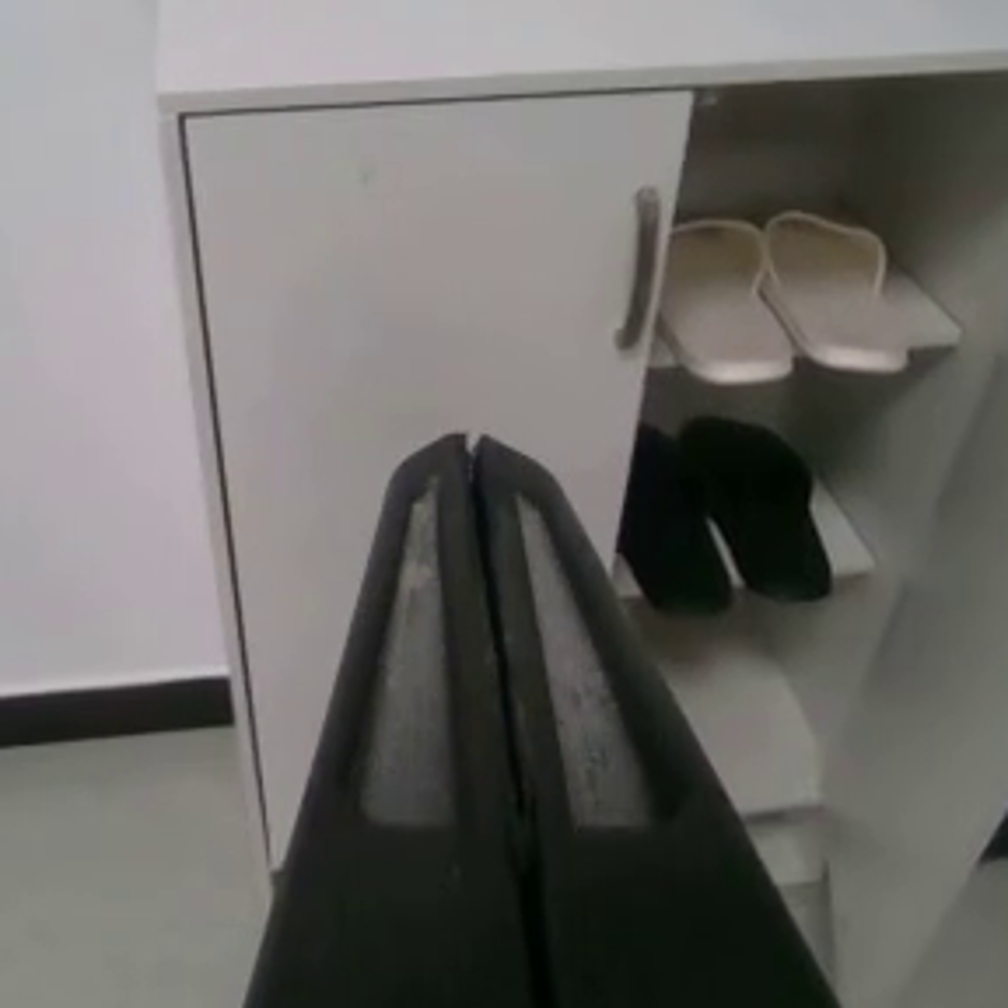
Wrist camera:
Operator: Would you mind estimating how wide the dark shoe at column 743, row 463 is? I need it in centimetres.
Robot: 7.7 centimetres
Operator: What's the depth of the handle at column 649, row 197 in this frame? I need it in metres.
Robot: 0.515 metres
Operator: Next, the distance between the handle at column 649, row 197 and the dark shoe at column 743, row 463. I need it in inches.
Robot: 15.4 inches
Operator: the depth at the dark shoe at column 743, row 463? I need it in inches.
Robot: 33.9 inches
